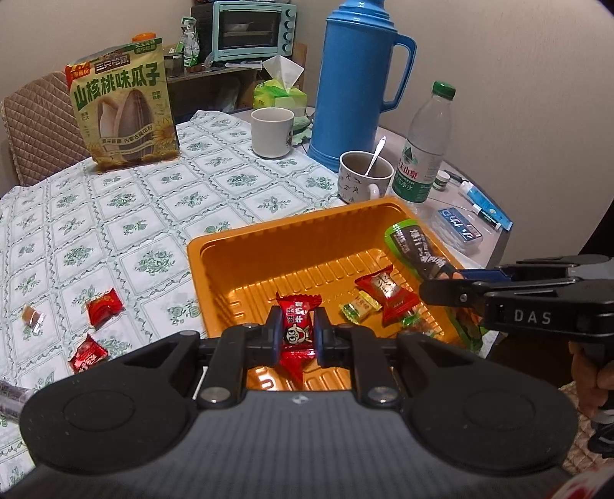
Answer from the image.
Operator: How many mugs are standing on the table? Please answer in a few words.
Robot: Two mugs
Operator: Which of these is closer to the viewer: the spot at column 324, row 157 or the spot at column 119, row 346?
Robot: From the camera's viewpoint, the closer of the spot at column 324, row 157 and the spot at column 119, row 346 is the spot at column 119, row 346.
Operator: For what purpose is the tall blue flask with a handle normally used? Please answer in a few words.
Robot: Keeping liquids hot and pouring them
Operator: Depth of the worktop at pixel column 115, row 215 from the viewer? (Unit: cm)
Robot: The camera sees the worktop at pixel column 115, row 215 at a depth of 39.1 centimetres.
Operator: Compute the depth of the orange tray at pixel column 215, row 253 in camera coordinates. (Unit: cm)
Robot: The range from the camera to the orange tray at pixel column 215, row 253 is 28.9 centimetres.
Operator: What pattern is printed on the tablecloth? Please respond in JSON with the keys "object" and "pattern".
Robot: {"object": "tablecloth", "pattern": "leafy plant motifs"}
